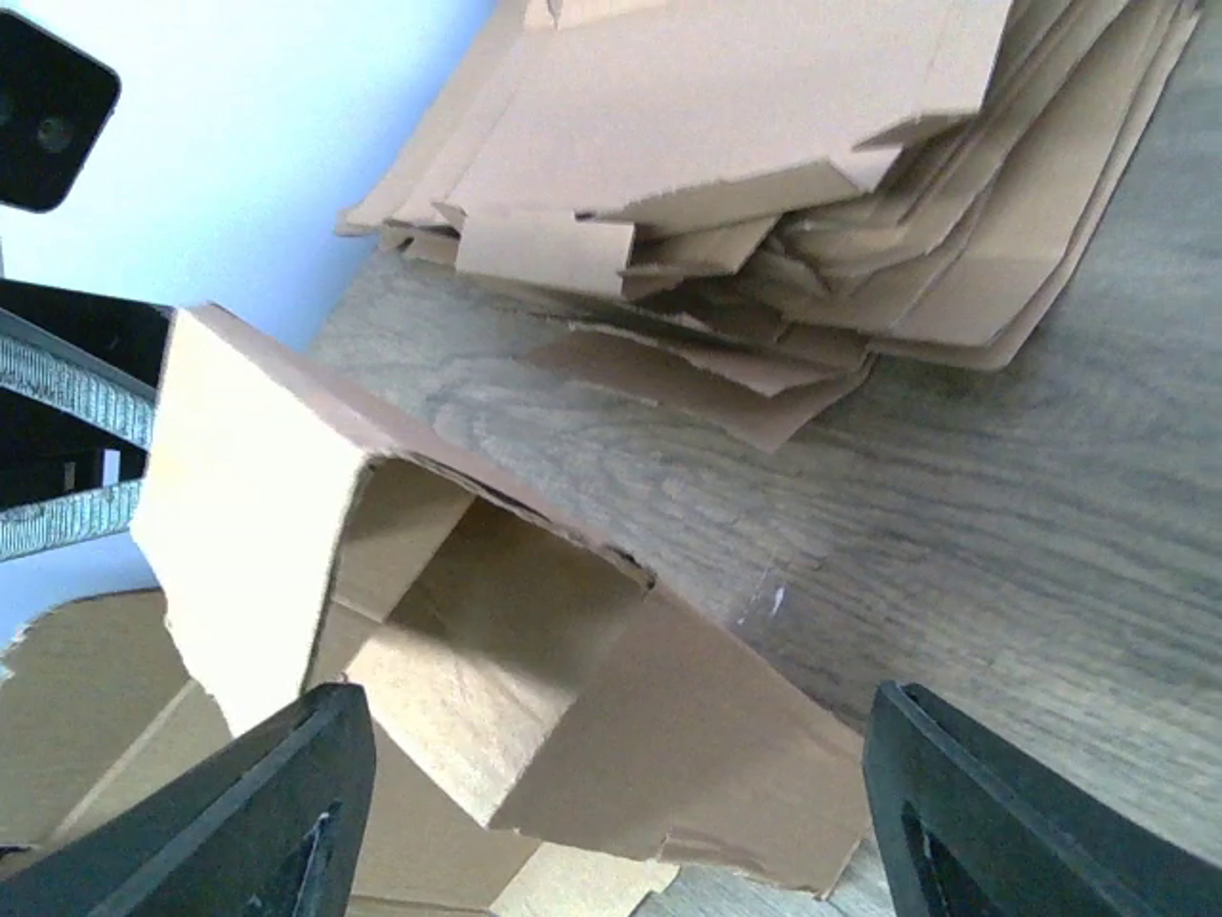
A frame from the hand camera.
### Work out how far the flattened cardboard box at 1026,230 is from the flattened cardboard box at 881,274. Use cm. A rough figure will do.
6

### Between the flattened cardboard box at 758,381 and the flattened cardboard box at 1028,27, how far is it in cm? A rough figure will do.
20

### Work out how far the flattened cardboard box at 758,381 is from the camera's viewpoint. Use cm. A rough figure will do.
29

